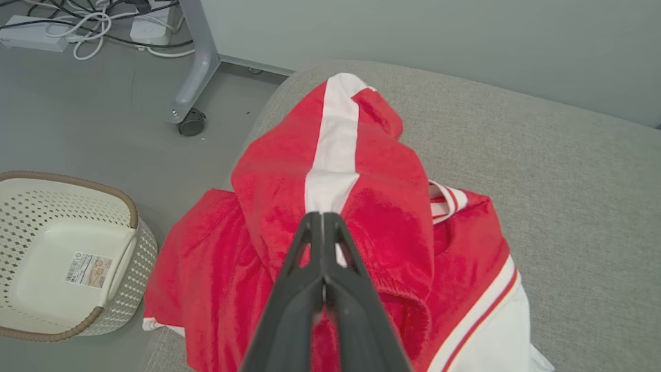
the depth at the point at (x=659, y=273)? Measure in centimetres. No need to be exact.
26 centimetres
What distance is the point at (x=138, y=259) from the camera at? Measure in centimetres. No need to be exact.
54 centimetres
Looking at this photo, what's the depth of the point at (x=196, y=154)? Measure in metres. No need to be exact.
0.76 metres
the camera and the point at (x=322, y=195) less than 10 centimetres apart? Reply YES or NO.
NO
